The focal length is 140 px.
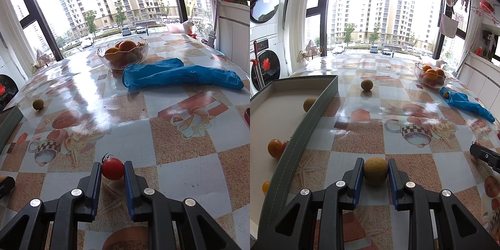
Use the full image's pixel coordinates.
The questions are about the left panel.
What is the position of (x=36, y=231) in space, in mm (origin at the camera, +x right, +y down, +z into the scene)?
(-39, 48, 37)

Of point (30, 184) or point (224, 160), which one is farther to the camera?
point (30, 184)

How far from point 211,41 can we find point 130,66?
70.43 inches

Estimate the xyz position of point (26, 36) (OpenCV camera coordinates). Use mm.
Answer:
(-1208, -1172, 1133)

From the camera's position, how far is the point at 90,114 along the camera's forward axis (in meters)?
0.206

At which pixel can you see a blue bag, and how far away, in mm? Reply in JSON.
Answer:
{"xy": [182, 74], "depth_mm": 197}

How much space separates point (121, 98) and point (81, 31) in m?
3.436

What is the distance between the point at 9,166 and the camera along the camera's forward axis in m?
0.167

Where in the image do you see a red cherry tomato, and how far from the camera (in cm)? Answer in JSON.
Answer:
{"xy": [113, 168], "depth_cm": 11.1}

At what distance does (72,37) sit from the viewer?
261.6 cm

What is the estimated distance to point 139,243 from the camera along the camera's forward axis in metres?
0.078

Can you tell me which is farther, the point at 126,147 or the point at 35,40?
the point at 35,40

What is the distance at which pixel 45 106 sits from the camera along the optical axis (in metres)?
0.269

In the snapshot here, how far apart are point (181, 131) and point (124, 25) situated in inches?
145.78

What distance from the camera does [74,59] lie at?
1.652ft

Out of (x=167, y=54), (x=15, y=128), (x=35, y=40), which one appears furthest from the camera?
(x=35, y=40)

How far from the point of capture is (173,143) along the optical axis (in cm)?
13.9

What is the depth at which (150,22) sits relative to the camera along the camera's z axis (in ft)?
8.853

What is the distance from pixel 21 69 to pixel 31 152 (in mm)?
2052
